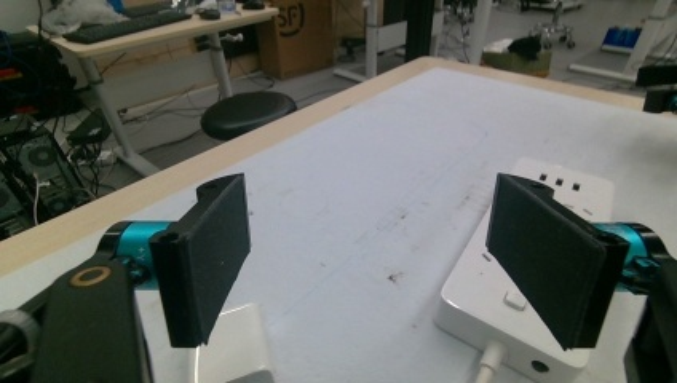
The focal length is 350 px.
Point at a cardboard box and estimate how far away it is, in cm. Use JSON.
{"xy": [297, 35], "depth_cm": 256.6}
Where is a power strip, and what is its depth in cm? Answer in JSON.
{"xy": [486, 315], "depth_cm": 21.5}
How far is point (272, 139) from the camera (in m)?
0.486
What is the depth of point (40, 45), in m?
2.042
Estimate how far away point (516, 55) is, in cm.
204.5
